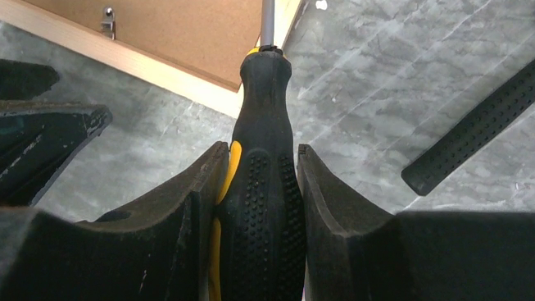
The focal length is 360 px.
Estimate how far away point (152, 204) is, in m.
0.08
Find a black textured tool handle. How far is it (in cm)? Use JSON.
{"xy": [496, 112], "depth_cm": 21.0}
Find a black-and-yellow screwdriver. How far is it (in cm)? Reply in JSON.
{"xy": [259, 230], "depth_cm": 9.7}
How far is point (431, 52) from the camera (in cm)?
22.0
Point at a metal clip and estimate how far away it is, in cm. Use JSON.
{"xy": [110, 16], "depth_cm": 22.4}
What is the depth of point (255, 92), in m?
0.13
